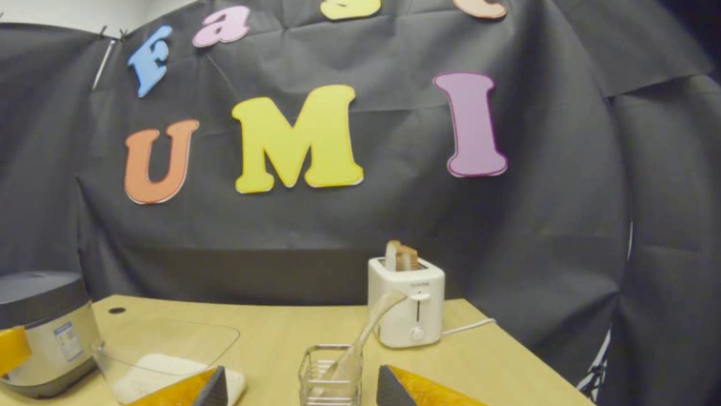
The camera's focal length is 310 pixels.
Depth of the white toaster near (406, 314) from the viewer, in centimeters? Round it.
Approximately 53 cm
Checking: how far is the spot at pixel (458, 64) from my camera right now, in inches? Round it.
Approximately 30 in
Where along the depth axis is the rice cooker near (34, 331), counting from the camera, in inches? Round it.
Approximately 8 in
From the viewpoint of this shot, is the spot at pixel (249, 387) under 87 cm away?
Yep
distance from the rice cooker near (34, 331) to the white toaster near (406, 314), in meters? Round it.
Approximately 0.61 m
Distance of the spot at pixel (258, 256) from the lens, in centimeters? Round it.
Approximately 80 cm
